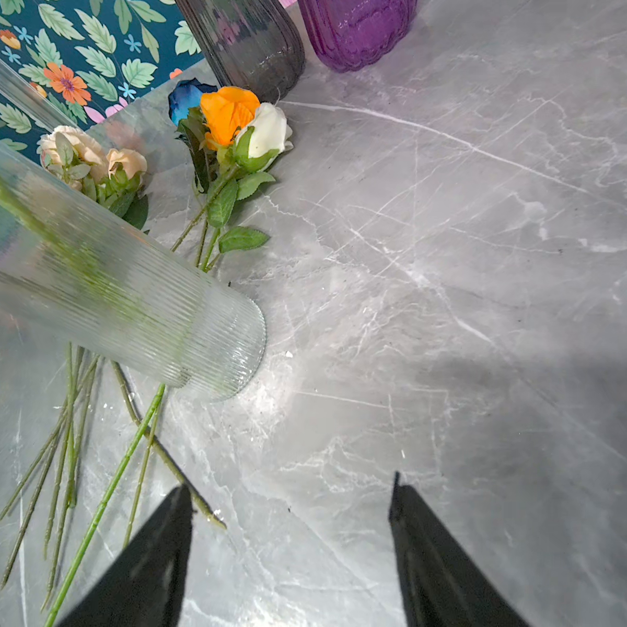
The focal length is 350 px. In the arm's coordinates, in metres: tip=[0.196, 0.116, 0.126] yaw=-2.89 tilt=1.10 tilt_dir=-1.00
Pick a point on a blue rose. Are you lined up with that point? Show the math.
Blue rose: pixel (187, 94)
Going straight down, the gripper lands at: (408, 514)
Gap right in the image: about -0.157 m
Gap up in the image: about 0.393 m
Image right, in the arm's axes = (cos(yaw), sin(yaw)) = (cos(-2.89), sin(-2.89)) = (-0.969, -0.249)
Image up, in the arm's axes = (-sin(yaw), cos(yaw)) = (0.249, -0.969)
Move = gap right * image right + gap up * image up = -0.157 * (-0.969, -0.249) + 0.393 * (0.249, -0.969) = (0.250, -0.342) m
New position = tip + move = (0.196, 0.116) + (0.250, -0.342) = (0.446, -0.226) m
Distance to move = sqrt(0.250^2 + (-0.342)^2) = 0.424 m
Lined up (within 0.02 m)? 0.424 >= 0.02, so no
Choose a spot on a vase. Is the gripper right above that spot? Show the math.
Vase: pixel (93, 279)
Going straight down, the gripper lands at: (408, 514)
Gap right in the image: about -0.116 m
Gap up in the image: about 0.104 m
Image right, in the arm's axes = (cos(yaw), sin(yaw)) = (cos(-2.89), sin(-2.89)) = (-0.969, -0.249)
Image up, in the arm's axes = (-sin(yaw), cos(yaw)) = (0.249, -0.969)
Move = gap right * image right + gap up * image up = -0.116 * (-0.969, -0.249) + 0.104 * (0.249, -0.969) = (0.138, -0.072) m
New position = tip + move = (0.196, 0.116) + (0.138, -0.072) = (0.334, 0.044) m
Distance to move = sqrt(0.138^2 + (-0.072)^2) = 0.156 m
Lined up (within 0.02 m)? 0.156 >= 0.02, so no
